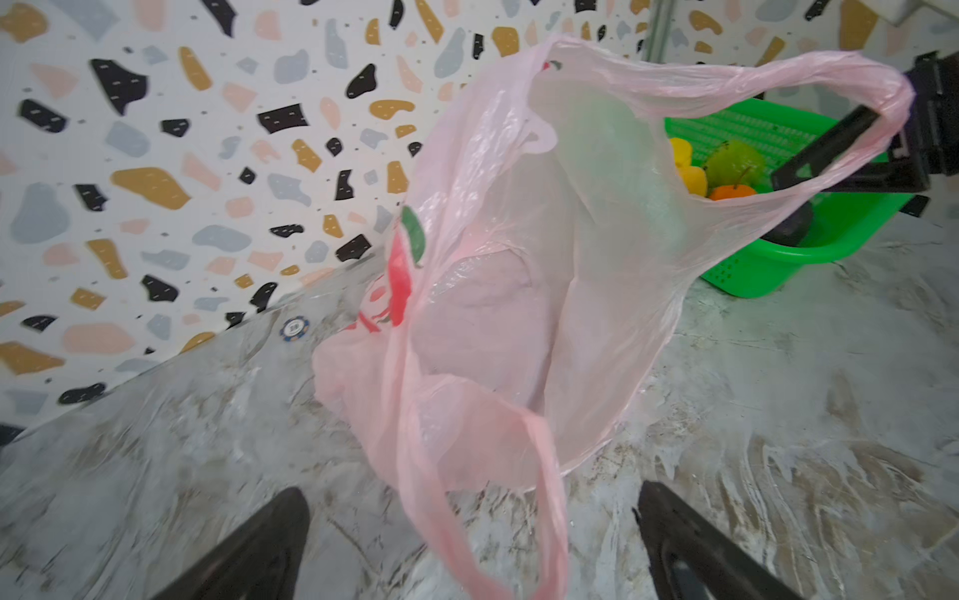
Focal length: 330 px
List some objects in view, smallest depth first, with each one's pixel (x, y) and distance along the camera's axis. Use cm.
green plastic basket: [787, 268], 33.1 cm
orange fruit: [722, 192], 44.3 cm
green fruit: [734, 162], 45.4 cm
yellow fruit: [682, 149], 48.5 cm

